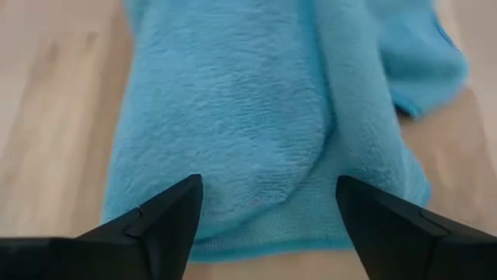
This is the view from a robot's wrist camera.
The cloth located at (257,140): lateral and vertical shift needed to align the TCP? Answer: You'd go 7 mm left and 15 mm up.
